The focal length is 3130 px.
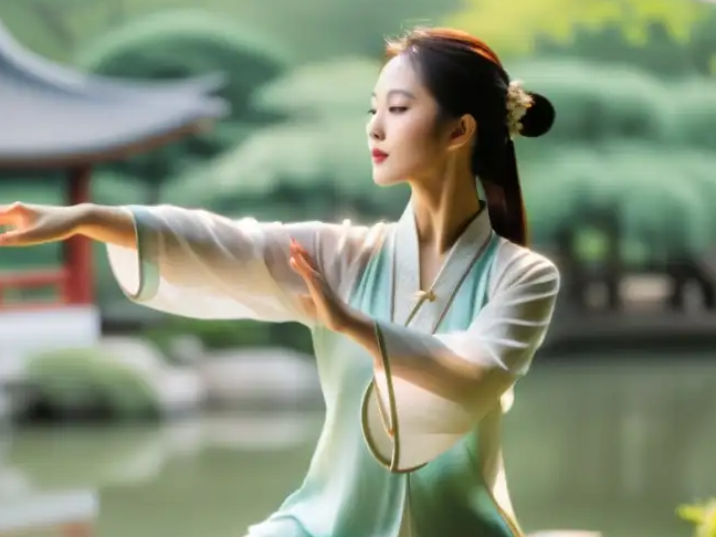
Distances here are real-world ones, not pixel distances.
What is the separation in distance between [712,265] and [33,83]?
6969 millimetres

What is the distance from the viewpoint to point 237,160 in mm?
23951

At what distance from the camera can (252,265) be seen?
3.61 m

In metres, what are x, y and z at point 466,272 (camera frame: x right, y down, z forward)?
(0.12, 0.00, 3.51)

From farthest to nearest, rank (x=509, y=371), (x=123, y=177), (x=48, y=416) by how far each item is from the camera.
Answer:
(x=123, y=177), (x=48, y=416), (x=509, y=371)

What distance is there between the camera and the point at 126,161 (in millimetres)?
24970

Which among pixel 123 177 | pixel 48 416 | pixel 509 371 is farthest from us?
pixel 123 177

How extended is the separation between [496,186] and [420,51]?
21cm

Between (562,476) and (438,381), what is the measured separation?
12.2 m

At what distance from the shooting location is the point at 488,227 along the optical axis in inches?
142

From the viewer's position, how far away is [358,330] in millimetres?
3067

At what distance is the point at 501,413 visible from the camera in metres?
3.55

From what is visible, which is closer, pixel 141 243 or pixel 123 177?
pixel 141 243

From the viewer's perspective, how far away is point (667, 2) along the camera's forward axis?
2290 centimetres

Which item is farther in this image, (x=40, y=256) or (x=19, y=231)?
(x=40, y=256)

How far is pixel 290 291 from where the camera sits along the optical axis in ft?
11.9

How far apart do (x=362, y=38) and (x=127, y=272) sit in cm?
2287

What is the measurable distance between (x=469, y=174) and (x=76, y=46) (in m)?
22.4

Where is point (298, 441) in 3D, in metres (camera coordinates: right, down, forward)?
(-0.32, 0.94, 16.99)

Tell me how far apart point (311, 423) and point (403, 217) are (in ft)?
48.2

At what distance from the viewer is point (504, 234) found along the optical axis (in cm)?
366

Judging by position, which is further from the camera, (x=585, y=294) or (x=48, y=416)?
(x=585, y=294)

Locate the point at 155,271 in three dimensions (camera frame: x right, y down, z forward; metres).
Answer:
(-0.23, 0.00, 3.51)
